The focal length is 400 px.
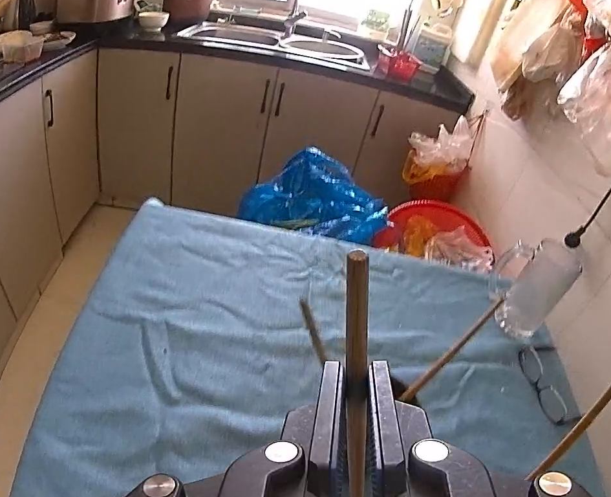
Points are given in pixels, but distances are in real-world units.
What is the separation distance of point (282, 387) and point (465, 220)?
30.56 inches

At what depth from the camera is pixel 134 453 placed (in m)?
0.326

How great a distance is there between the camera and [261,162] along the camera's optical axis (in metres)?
1.545

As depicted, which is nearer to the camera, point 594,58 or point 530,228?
point 594,58

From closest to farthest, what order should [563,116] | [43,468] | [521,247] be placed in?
[43,468] → [521,247] → [563,116]

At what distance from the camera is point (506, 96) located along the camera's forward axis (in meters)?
0.934

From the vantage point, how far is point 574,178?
73.1 cm

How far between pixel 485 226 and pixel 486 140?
30.3 cm

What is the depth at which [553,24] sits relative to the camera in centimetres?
71.6

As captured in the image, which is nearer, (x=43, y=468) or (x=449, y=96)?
(x=43, y=468)

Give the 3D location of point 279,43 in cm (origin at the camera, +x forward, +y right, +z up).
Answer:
(146.3, -12.5, 83.1)

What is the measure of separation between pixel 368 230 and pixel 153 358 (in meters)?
0.533

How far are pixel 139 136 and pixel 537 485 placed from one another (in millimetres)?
1680

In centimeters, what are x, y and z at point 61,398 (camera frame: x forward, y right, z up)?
(34.3, -26.5, -15.1)

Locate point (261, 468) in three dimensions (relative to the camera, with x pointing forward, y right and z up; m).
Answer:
(0.070, -0.010, -0.043)

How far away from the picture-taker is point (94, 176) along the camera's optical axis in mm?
1568

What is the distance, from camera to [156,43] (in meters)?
1.244

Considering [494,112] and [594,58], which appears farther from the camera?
[494,112]

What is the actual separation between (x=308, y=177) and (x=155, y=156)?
0.878m

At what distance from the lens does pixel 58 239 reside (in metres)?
1.336

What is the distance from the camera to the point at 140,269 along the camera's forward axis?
50.9cm

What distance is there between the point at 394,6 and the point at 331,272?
163.6 cm

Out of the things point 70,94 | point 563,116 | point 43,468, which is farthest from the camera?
point 70,94
